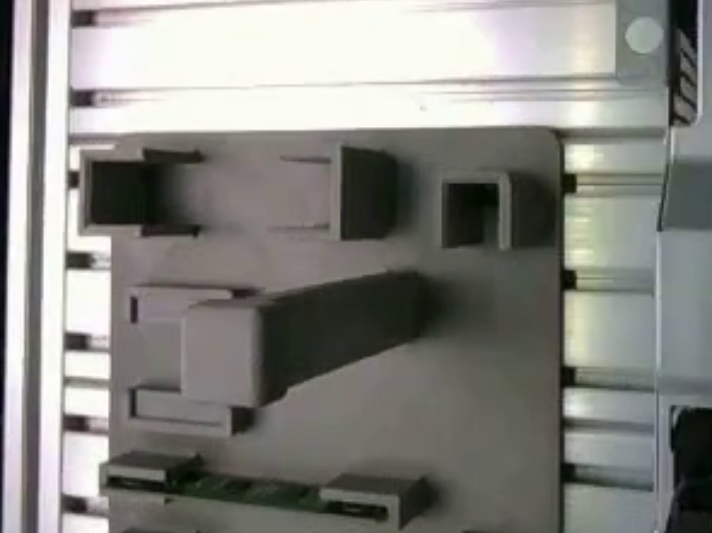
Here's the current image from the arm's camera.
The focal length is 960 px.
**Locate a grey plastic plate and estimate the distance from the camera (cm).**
column 331, row 338, 31 centimeters

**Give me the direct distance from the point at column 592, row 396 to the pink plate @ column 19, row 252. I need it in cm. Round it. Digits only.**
Can't see any pink plate

